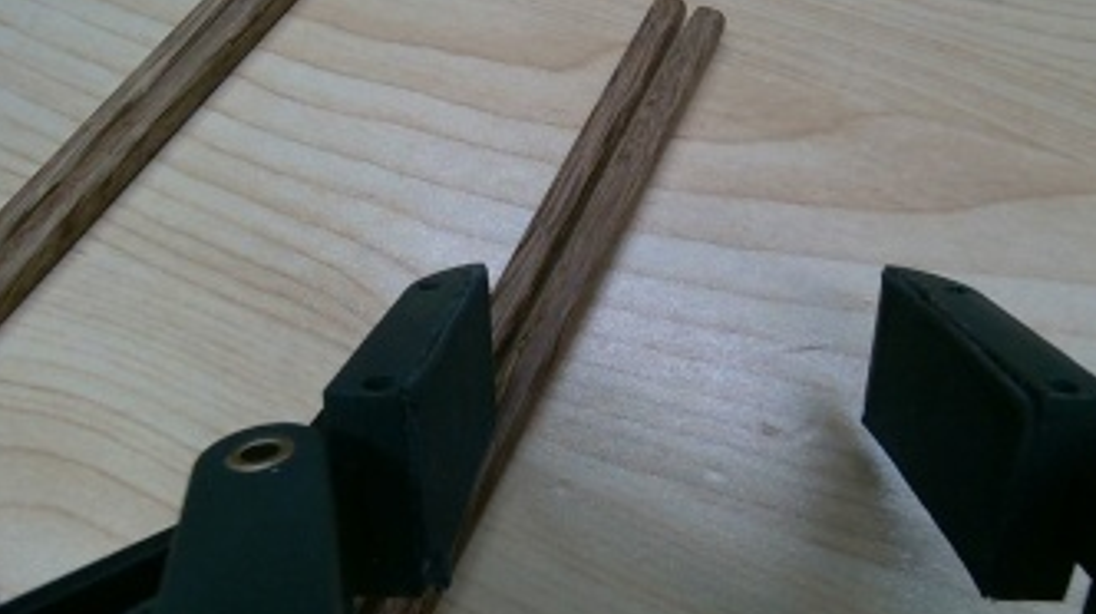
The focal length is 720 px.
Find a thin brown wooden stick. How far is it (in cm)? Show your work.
Pixel: (47, 216)
Edge pixels: (82, 123), (136, 173)
Apparent size = sqrt((136 - 82)**2 + (173 - 123)**2) = 74 px
Real size ~ 1.4 cm
Depth = focal length * real size / apparent size = 720 * 1.4 / 74 = 13.6 cm
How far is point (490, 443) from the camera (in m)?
0.11
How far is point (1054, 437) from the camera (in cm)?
6.5
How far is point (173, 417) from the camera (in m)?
0.12
